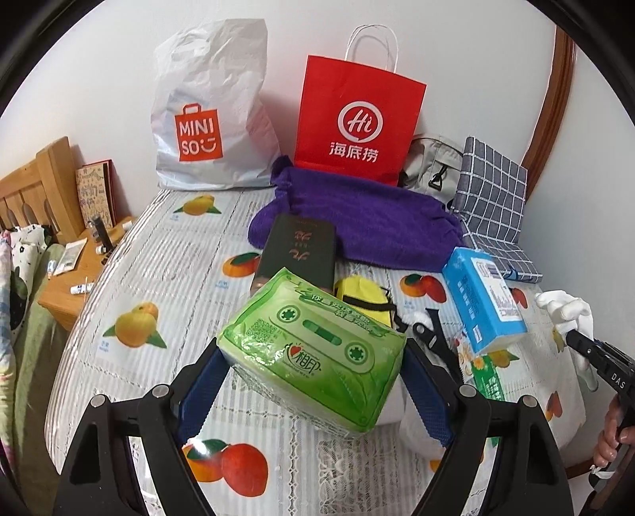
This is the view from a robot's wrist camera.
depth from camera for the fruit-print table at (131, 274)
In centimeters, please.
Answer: 27 cm
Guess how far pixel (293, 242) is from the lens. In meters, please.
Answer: 0.26 m
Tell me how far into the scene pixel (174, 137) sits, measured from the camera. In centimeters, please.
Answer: 32 cm
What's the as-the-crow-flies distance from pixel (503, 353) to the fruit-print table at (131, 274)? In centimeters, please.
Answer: 55 cm
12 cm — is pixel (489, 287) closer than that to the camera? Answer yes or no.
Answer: No
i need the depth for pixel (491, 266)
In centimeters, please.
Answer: 31 cm
